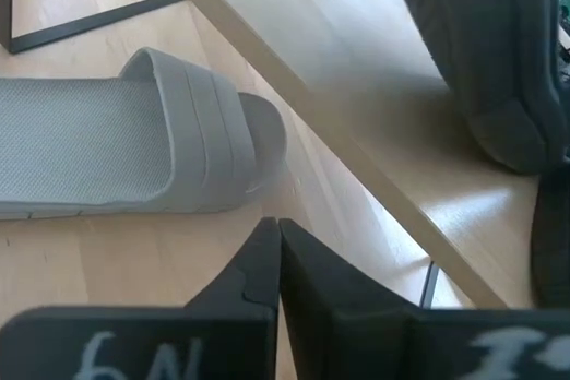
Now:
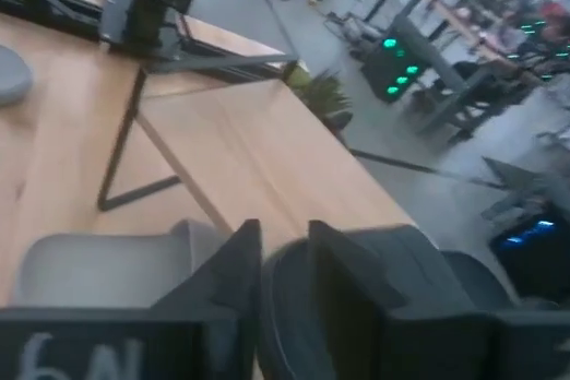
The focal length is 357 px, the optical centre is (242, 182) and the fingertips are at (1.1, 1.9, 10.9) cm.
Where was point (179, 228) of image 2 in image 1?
[135, 66]
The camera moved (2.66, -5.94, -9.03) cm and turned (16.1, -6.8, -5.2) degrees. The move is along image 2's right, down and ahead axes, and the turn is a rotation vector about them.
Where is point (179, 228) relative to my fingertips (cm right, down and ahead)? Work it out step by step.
In image 1: (135, 66)
Lens distortion: small
With the camera's turn undone = (135, 66) rotated by (-16.1, 6.8, 5.2) degrees = (190, 165)
Disparity in y = 165 − 228 = -63 px
Pixels from centre = 165 − 182 = -17 px
Depth = (focal length × move down − pixels from centre × move ahead) ÷ disparity = (357 × (-5.94) − (-17) × (-9.03)) ÷ (-63) = (-2120.58 − 153.51) ÷ (-63) = -2274.09 ÷ (-63) = 36.1 cm
Right of the camera = (x − centre x) × depth ÷ focal length = (179 − 242) × 36.1 ÷ 357 = -6.4 cm
Down from the camera = (y − centre y) × depth ÷ focal length = (228 − 182) × 36.1 ÷ 357 = 4.7 cm
From the fingertips = (right, down, depth) − fingertips = (-6.4, 4.7, 36.1) − (1.1, 1.9, 10.9) = (-7.5, 2.8, 25.2) cm
Would the fingertips close on that exact spot? no
